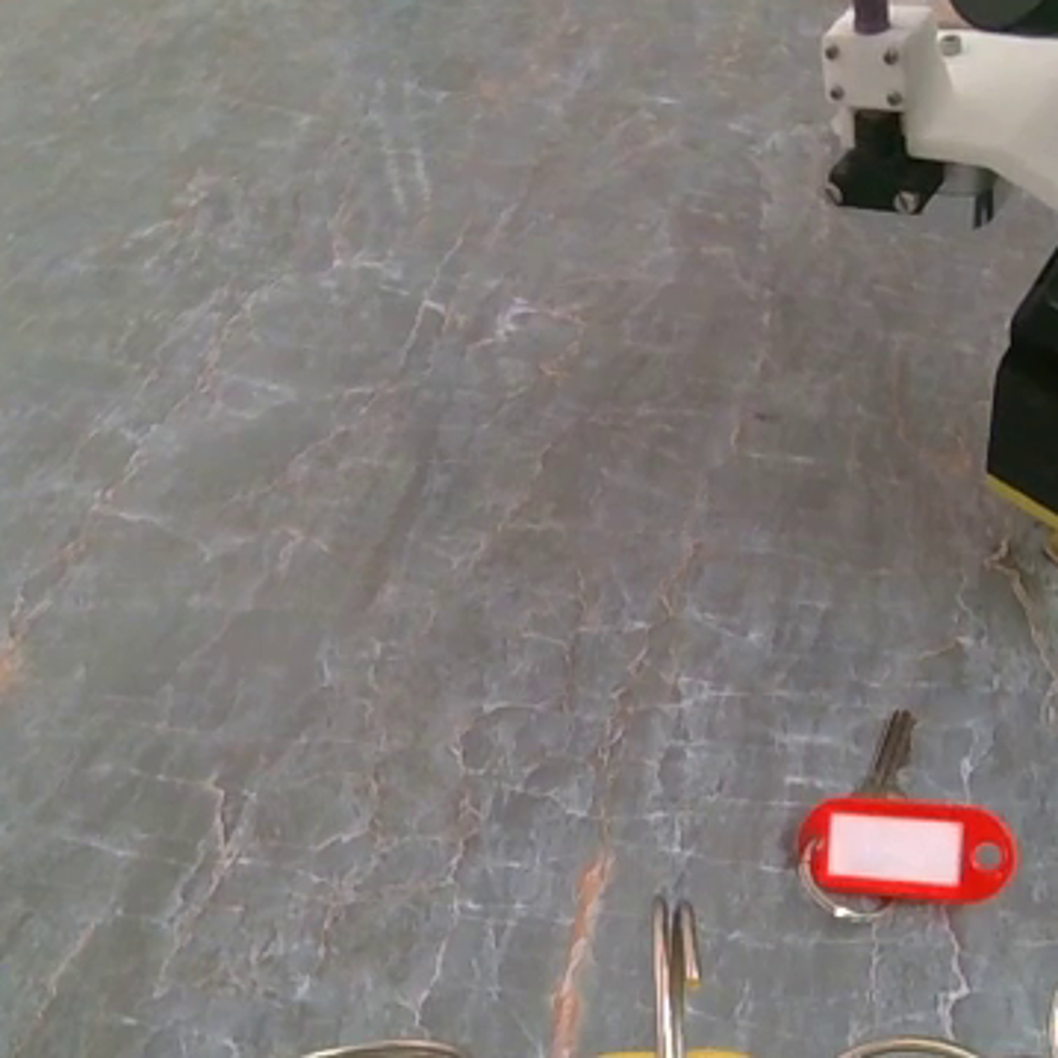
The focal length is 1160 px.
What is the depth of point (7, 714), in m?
0.293
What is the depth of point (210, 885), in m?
0.265
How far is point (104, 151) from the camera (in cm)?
47.9
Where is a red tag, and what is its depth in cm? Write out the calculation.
Location: (867, 844)
Endpoints: (799, 839), (1013, 860)
Apparent size = sqrt((1013 - 799)^2 + (860 - 839)^2) = 215 px
True size: about 4.9 cm
Depth = focal length * true size / apparent size = 1160 * 4.9 / 215 = 26.4 cm
